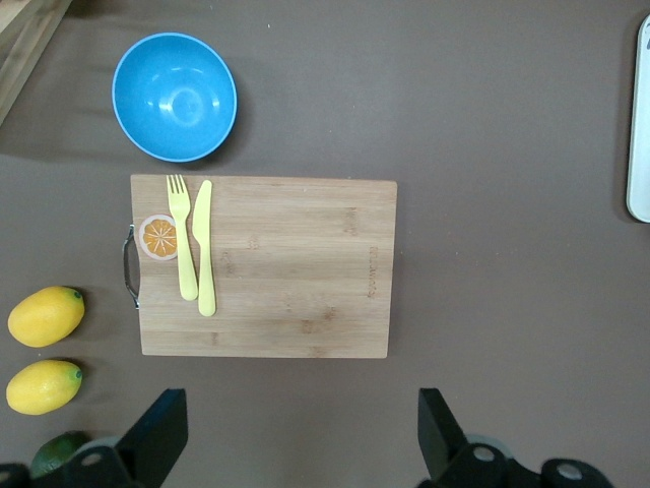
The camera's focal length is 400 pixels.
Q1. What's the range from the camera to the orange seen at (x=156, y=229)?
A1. roughly 48.7 centimeters

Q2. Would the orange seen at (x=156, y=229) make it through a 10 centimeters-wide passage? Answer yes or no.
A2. yes

